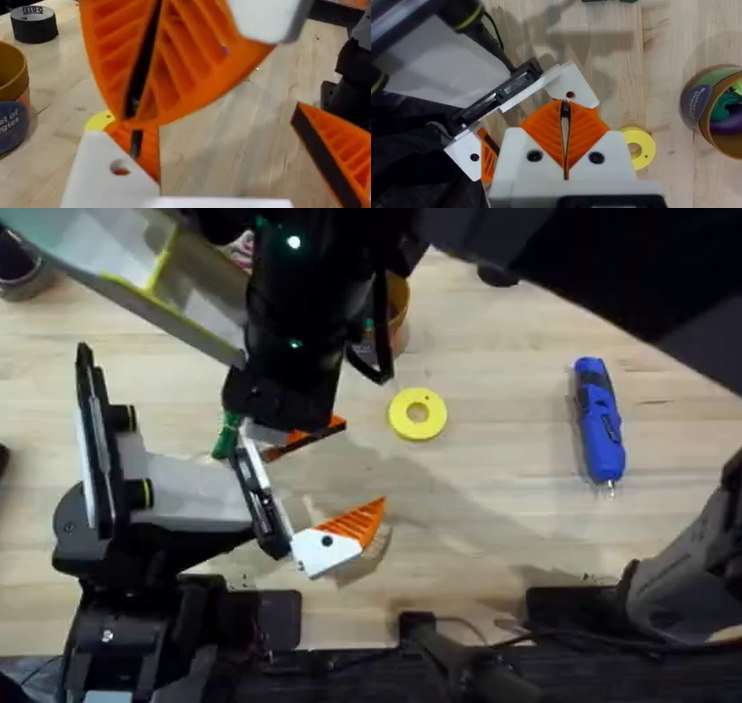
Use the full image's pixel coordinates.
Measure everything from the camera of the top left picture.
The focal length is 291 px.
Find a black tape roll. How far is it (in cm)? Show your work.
Location: (35, 23)
Endpoints: (12, 28), (56, 21)
Span in pixels = sqrt((56 - 12)^2 + (28 - 21)^2) = 45 px
True span: about 8.6 cm
Depth = focal length * true span / span in pixels = 291 * 8.6 / 45 = 55.6 cm
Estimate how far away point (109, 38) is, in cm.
13.7
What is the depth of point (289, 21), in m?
0.090
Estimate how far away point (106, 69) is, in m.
0.140
